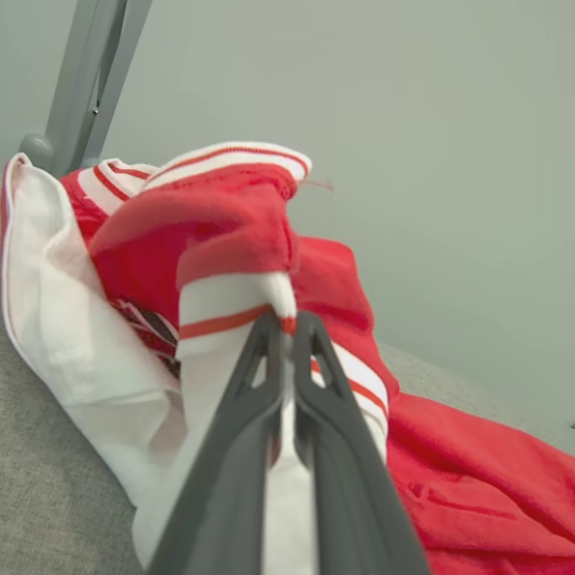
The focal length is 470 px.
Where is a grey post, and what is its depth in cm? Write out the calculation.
Position in the image: (92, 65)
Edge pixels: (64, 56), (124, 79)
Size in pixels = sqrt((124 - 64)^2 + (79 - 56)^2) = 64 px
Physical size: about 6.3 cm
Distance from the camera = focal length * physical size / size in pixels = 470 * 6.3 / 64 = 46.3 cm
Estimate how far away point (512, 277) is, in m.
0.649
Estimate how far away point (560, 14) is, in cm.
45.6
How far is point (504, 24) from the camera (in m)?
0.463
